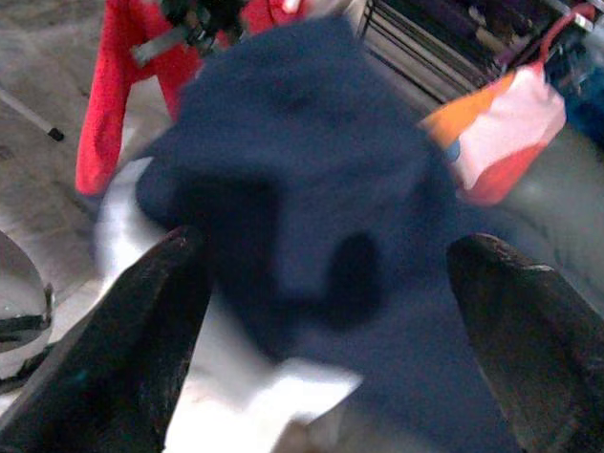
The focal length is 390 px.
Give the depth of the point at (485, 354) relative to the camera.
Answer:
85 millimeters or so.
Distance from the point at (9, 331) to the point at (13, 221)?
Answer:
I get 567 millimeters.
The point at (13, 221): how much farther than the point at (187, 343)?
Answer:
By about 760 millimeters.
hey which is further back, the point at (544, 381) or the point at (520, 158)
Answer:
The point at (520, 158), by depth.
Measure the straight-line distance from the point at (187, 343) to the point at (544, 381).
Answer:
Estimated: 69 millimeters.
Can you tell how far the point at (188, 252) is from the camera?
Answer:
Depth: 82 millimeters.
